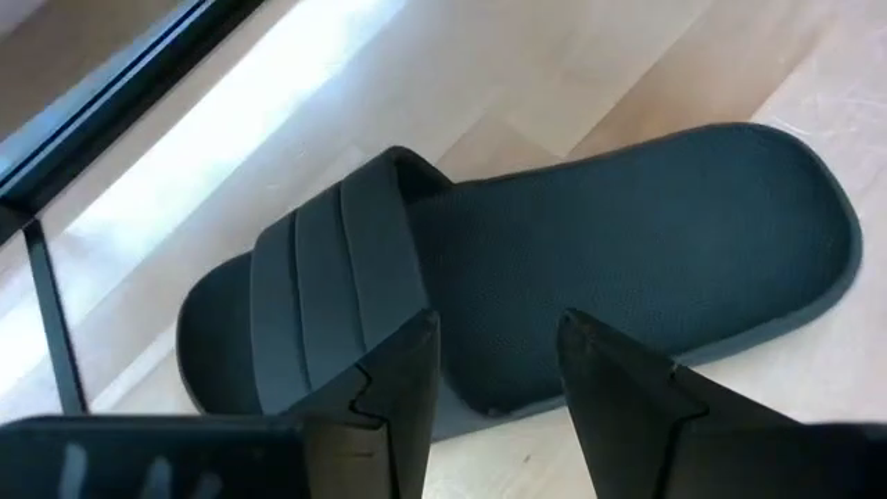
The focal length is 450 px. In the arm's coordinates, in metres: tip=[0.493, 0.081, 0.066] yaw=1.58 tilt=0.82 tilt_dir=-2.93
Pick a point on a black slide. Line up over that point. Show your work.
Black slide: at (555, 291)
Spot straight below the gripper: (502, 359)
Gap right in the image: about 0.017 m
Gap up in the image: about 0.022 m
Image right, in the arm's axes = (cos(yaw), sin(yaw)) = (cos(1.58), sin(1.58)) = (-0.009, 1.000)
Image up, in the arm's axes = (-sin(yaw), cos(yaw)) = (-1.000, -0.009)
Move = gap right * image right + gap up * image up = 0.017 * (-0.009, 1.000) + 0.022 * (-1.000, -0.009) = (-0.022, 0.017) m
New position = tip + move = (0.493, 0.081) + (-0.022, 0.017) = (0.471, 0.098) m
Length of the move = sqrt((-0.022)^2 + 0.017^2) = 0.028 m
Lined up before the move (within 0.02 m)? 0.028 >= 0.02, so no
